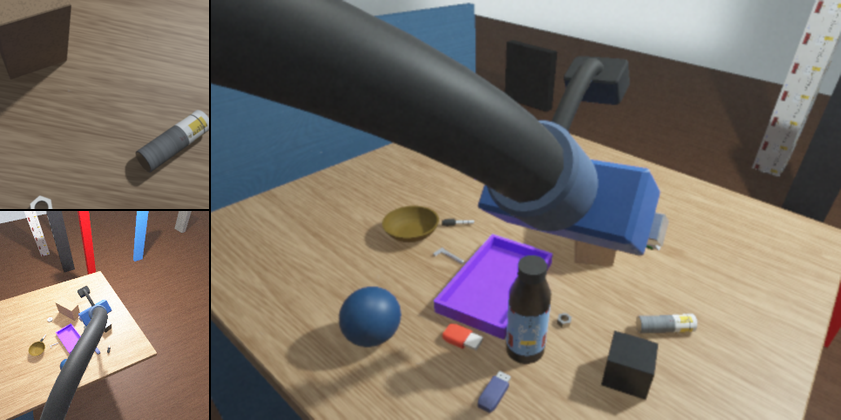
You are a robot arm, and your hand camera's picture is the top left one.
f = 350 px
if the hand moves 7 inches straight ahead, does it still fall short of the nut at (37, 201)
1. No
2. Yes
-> 1
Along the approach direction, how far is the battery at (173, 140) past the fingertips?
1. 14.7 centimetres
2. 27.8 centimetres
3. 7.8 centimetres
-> 1
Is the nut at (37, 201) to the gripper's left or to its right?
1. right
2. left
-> 2
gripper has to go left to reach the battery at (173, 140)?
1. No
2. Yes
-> 1
